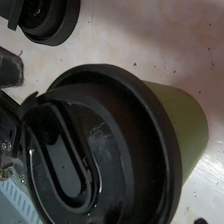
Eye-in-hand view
Q1. Guess how far the loose black lid at (44, 0) is from the lens.
A1. Maybe 257 mm.

Q2. What's the distance from my viewpoint to the point at (106, 54)?
A2. 245 mm or so.

Q3. Tell me the distance from the viewpoint to the point at (139, 33).
A3. Its depth is about 219 mm.

Q4. the point at (114, 146) further from lens than the point at (175, 69)
Answer yes or no.
A4. No.

Q5. Between the point at (180, 11) and the point at (109, 49), which is at greater depth?
A5. The point at (109, 49) lies farther out.

